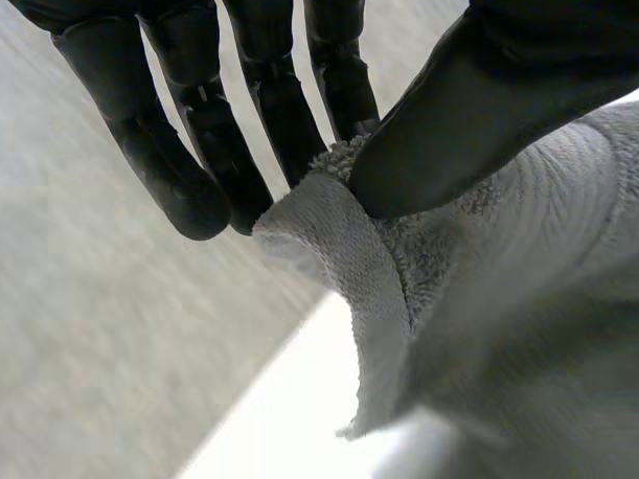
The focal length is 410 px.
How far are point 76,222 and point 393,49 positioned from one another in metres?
0.62

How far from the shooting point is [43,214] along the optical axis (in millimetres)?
555

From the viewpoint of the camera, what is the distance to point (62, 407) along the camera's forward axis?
54.5cm

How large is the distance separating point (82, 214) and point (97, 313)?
5.51 inches

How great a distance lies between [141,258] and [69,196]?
13.0 centimetres

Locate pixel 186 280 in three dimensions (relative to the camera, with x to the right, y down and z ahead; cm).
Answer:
(-19.9, 6.2, 61.2)

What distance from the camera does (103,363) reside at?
22.27 inches

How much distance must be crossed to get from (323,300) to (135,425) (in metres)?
0.33

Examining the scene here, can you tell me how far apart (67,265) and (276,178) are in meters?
0.33

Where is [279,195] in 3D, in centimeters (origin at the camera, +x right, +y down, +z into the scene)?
(-6.5, -7.3, 67.7)

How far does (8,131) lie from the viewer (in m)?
0.55

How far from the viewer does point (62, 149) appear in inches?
22.43

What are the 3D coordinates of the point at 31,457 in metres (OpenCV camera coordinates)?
(-0.376, 0.285, 0.529)

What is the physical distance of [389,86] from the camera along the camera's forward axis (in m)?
0.76

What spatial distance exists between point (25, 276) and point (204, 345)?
257mm

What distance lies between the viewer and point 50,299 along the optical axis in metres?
0.55

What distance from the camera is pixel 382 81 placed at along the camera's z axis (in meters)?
0.76

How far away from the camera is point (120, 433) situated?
0.57 metres
